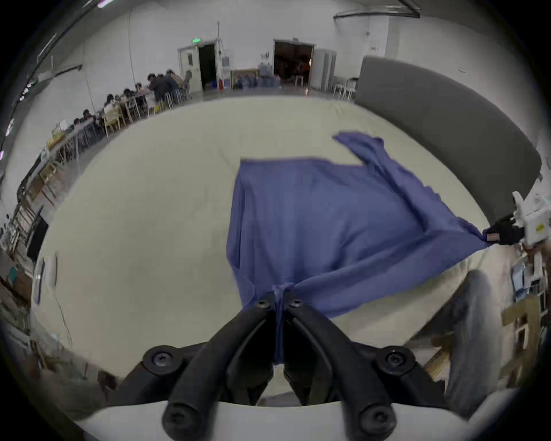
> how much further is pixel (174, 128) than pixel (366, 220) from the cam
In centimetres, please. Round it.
31cm
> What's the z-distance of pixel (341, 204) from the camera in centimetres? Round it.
28cm
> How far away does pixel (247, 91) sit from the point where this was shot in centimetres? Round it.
410cm
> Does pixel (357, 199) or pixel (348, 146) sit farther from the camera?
pixel (348, 146)
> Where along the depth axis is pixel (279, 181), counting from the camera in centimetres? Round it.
32cm
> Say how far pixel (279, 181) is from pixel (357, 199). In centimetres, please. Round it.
16cm
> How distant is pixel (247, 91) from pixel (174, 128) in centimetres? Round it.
515cm
